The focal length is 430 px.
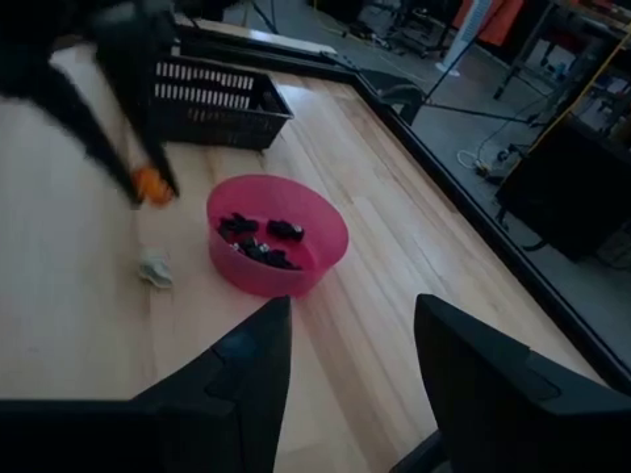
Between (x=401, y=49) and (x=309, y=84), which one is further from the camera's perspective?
(x=401, y=49)

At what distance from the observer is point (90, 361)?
260 millimetres

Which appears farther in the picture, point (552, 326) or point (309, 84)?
point (309, 84)

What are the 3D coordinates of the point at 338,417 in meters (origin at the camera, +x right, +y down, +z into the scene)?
(0.016, 0.122, 0.289)

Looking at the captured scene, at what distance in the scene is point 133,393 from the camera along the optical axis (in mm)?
256

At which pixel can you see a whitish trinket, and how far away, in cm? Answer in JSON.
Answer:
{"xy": [154, 268], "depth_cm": 31.3}

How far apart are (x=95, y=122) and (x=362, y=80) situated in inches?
24.73

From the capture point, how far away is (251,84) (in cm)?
54.5

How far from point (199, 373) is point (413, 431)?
0.275m

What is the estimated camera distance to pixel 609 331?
189.7 centimetres

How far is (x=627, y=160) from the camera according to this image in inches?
78.71

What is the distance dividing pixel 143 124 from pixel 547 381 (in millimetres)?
196

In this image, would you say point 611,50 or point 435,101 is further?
point 435,101

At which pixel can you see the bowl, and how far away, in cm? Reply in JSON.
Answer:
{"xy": [278, 235], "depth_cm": 39.4}

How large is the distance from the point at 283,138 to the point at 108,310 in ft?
1.069

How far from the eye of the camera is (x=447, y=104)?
3407 mm

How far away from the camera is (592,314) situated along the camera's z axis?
1957 mm

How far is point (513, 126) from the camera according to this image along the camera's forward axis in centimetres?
365.1

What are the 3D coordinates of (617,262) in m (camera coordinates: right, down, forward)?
(1.708, 0.145, 2.425)
